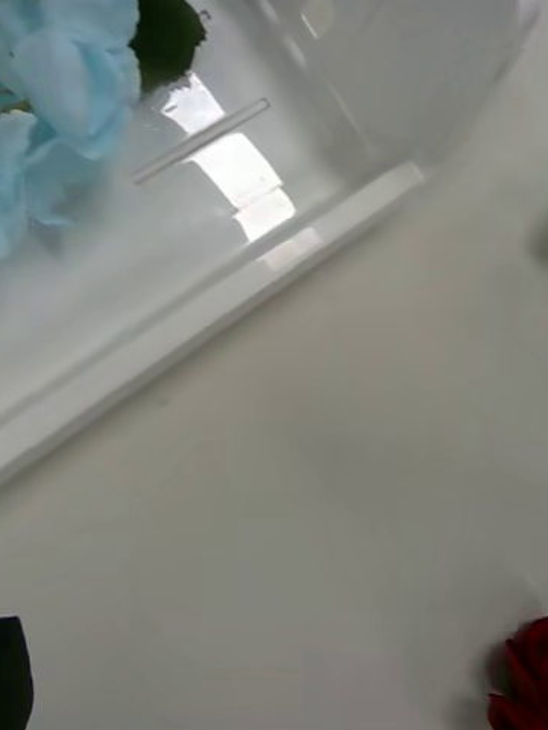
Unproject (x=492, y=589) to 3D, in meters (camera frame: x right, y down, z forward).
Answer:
(0.113, 0.116, 0.308)

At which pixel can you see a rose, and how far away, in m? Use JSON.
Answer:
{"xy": [535, 726], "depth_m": 0.264}

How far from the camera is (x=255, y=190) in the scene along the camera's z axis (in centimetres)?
27.3

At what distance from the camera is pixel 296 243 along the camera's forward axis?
0.812ft

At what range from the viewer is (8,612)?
249 millimetres

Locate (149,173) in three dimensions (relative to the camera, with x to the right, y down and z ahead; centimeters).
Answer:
(-5.5, -8.4, 26.0)

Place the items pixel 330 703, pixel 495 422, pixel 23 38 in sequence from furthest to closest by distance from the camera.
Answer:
pixel 495 422, pixel 330 703, pixel 23 38

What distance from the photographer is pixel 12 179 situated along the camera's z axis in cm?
19.2

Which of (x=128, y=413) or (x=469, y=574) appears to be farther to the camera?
(x=469, y=574)

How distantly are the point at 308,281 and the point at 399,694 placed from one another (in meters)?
0.206

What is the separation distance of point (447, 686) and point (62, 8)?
335mm

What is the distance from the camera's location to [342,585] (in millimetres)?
287

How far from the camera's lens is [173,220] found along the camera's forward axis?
262mm

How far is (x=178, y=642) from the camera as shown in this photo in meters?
0.266

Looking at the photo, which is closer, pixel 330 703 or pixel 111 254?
pixel 111 254

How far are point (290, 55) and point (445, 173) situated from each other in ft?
0.334

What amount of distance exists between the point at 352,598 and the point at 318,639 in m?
0.025

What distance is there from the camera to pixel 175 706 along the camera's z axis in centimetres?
26.4
